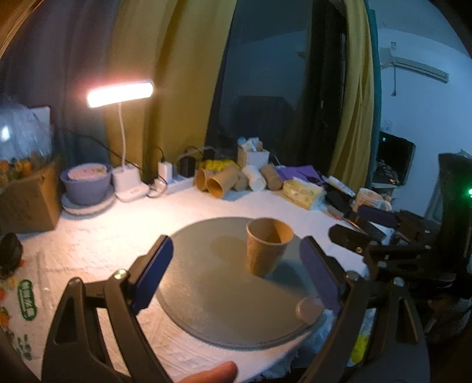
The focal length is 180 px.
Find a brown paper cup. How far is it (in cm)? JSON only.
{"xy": [267, 247], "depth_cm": 24.4}
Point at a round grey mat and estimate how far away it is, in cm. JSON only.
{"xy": [206, 295], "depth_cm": 23.7}
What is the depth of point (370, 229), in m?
0.439
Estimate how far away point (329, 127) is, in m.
1.073
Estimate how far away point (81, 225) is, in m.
0.303
